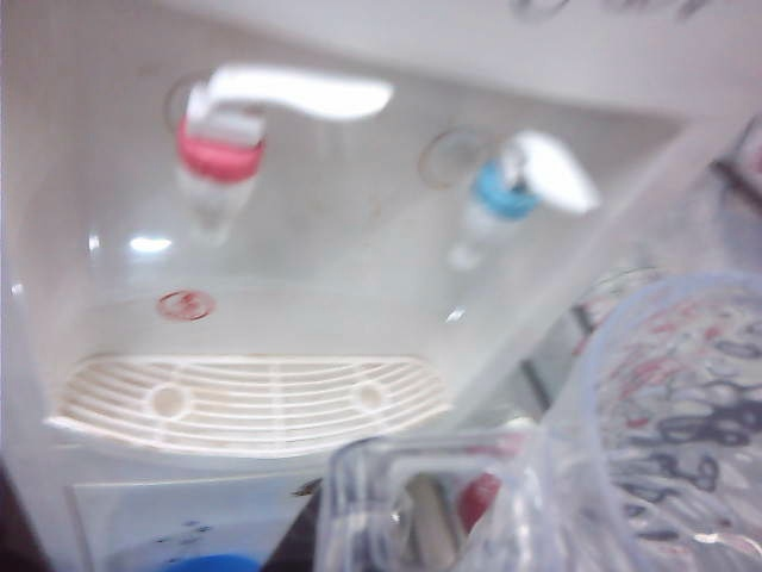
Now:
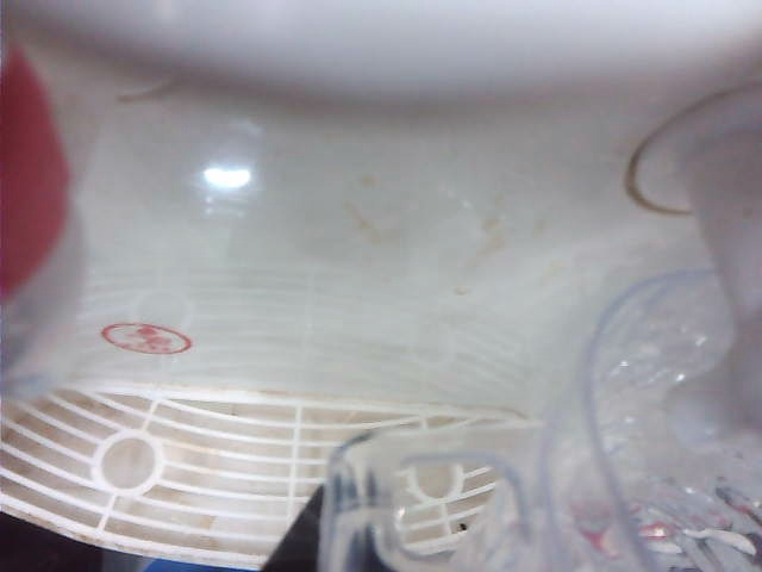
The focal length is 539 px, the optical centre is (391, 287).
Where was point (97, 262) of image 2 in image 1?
[179, 246]
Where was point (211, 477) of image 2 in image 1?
[222, 407]
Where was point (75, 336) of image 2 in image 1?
[143, 309]
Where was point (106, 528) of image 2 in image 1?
[161, 440]
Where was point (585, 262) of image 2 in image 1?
[416, 222]
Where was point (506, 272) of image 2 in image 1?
[382, 232]
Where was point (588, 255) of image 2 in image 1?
[416, 218]
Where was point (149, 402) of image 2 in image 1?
[175, 366]
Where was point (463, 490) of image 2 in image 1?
[390, 404]
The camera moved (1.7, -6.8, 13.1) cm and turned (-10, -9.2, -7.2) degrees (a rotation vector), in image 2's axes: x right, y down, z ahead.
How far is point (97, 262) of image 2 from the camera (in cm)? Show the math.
In image 1: (179, 246)
Lens distortion: small
Corrected for the turn = (179, 246) rotated by (10, 9.2, 7.2) degrees = (281, 133)
Shift in x = 281 − 97 = 184 px
Pixels from centre = 281 − 391 = -110 px
Depth = (focal length × move right − pixels from centre × move ahead) ÷ shift = (539 × 1.7 − (-110) × 13.1) ÷ 184 = (916.3 − (-1441)) ÷ 184 = 2357.3 ÷ 184 = 12.8 cm
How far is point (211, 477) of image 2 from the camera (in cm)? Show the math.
In image 1: (222, 407)
Lens distortion: small
Corrected for the turn = (222, 407) rotated by (10, 9.2, 7.2) degrees = (309, 293)
Shift in y = 293 − 477 = -184 px
Pixels from centre = 293 − 287 = 6 px
Depth = (focal length × move down − pixels from centre × move ahead) ÷ shift = (539 × (-6.8) − 6 × 13.1) ÷ (-184) = (-3665.2 − 78.6) ÷ (-184) = -3743.8 ÷ (-184) = 20.3 cm
